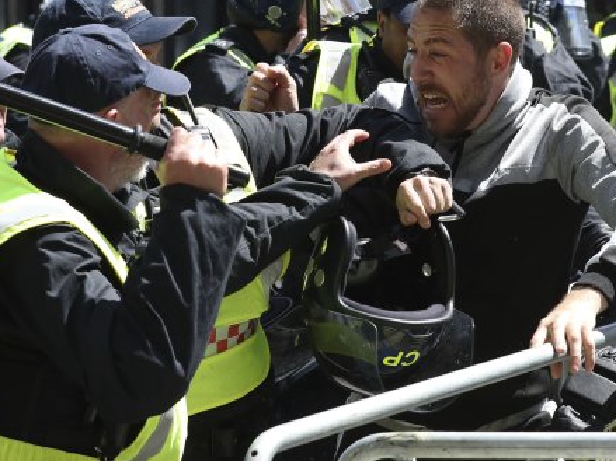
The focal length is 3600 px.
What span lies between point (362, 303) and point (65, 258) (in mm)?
1691

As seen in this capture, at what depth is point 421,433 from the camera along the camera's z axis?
591 cm

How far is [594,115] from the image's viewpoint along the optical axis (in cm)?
823

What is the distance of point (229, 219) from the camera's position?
6.19 meters

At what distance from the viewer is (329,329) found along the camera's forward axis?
7.33 m

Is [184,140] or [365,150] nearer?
[184,140]

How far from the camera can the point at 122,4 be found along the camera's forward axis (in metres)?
8.71

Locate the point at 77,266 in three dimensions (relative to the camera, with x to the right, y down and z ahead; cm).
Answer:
(-39, 6, 609)

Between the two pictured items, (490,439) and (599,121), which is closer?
(490,439)

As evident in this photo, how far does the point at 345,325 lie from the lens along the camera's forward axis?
7228mm

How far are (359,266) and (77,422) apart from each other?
136cm

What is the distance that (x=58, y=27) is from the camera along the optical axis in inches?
335

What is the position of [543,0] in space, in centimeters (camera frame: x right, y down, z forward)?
(106, -104, 1622)

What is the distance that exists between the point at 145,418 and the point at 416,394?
503mm

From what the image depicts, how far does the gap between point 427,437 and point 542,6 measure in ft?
34.0

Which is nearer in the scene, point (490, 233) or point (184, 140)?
point (184, 140)

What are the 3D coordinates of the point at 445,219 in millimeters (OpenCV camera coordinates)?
(288, -23, 7527)

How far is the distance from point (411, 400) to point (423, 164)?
4.05 feet

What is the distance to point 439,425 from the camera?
8.08 meters

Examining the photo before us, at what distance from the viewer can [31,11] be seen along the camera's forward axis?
42753mm

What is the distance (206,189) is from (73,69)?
450 millimetres
